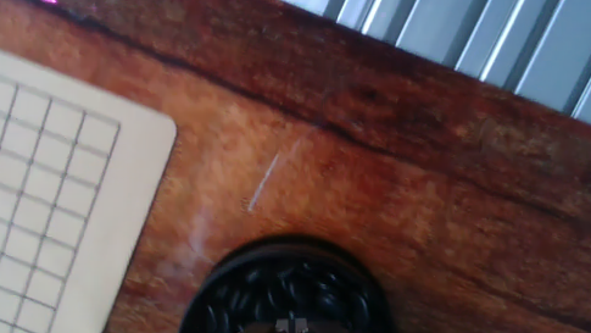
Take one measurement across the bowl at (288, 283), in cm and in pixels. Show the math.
Actual span ≈ 10.9 cm
Edge pixels: (195, 296), (380, 287)
Apparent span = sqrt((380 - 195)^2 + (296 - 287)^2) = 185 px
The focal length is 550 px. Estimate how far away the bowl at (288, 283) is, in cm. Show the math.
Distance from the camera = focal length * actual span / apparent span = 550 * 10.9 / 185 = 32.4 cm
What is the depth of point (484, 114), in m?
0.349
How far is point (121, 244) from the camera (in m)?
0.370
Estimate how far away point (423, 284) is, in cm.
36.4
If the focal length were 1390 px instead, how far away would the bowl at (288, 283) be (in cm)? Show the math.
Distance from the camera = focal length * actual span / apparent span = 1390 * 10.9 / 185 = 81.9 cm
